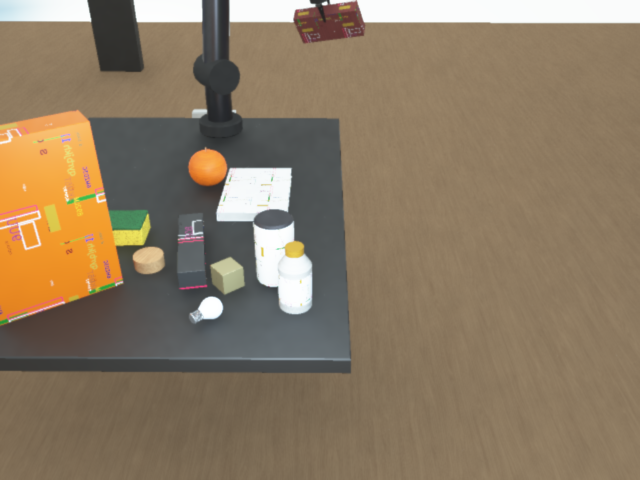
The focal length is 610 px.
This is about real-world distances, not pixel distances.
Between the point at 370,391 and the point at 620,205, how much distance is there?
153.2 centimetres

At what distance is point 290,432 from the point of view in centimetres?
155.8

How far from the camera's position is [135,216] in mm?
1177

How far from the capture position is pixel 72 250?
0.979 meters

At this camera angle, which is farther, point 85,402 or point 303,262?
point 85,402

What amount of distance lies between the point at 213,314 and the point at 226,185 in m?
0.440

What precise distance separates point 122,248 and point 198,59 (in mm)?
626

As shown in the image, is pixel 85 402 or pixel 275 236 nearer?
pixel 275 236

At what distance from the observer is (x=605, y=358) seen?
178.7 cm

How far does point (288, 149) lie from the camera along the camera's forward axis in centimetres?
154.1

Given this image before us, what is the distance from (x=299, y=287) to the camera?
0.964m

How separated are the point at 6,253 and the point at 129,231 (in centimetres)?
25.5

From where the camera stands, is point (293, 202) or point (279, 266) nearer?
point (279, 266)

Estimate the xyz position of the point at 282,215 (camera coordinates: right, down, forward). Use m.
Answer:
(-0.062, -0.041, 1.016)

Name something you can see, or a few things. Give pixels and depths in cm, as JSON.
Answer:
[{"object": "cube", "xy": [227, 275], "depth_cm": 101.9}]

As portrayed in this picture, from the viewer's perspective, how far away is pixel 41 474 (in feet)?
4.765

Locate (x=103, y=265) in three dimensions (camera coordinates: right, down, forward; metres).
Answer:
(-0.360, 0.042, 1.022)

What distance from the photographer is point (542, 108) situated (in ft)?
11.613
